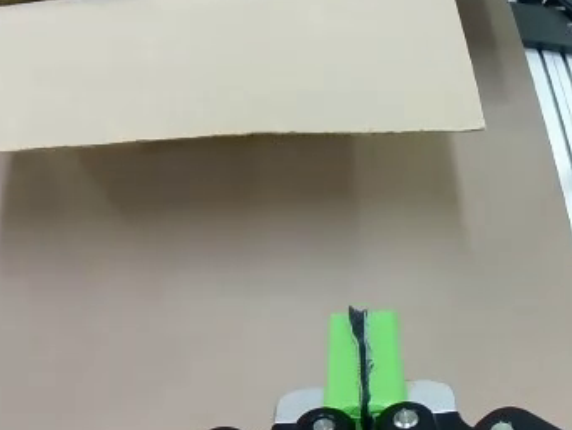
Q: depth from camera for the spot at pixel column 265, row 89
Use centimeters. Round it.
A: Looks like 36 centimeters.
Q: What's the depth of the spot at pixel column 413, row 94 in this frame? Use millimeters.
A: Roughly 356 millimeters from the viewpoint.
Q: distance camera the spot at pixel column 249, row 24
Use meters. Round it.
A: Approximately 0.38 meters.
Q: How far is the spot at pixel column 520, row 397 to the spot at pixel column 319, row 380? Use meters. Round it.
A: Close to 0.14 meters.
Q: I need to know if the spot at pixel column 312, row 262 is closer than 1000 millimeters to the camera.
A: yes
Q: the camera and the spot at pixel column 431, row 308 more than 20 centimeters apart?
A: yes
